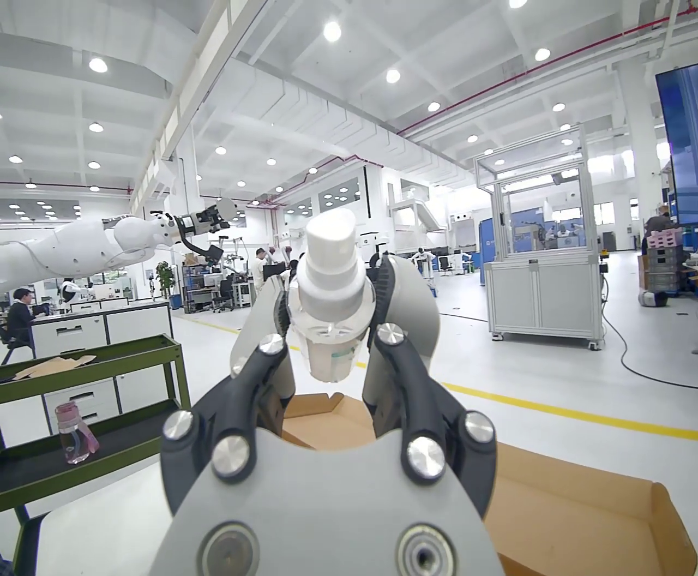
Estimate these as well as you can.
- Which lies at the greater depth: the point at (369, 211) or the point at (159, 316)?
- the point at (369, 211)
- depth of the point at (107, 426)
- about 1.01 m
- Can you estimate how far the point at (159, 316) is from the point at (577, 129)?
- about 3.33 m
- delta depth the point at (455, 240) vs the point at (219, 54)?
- about 3.51 m
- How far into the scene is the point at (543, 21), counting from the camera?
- about 2.78 m
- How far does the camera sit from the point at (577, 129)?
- about 1.83 m
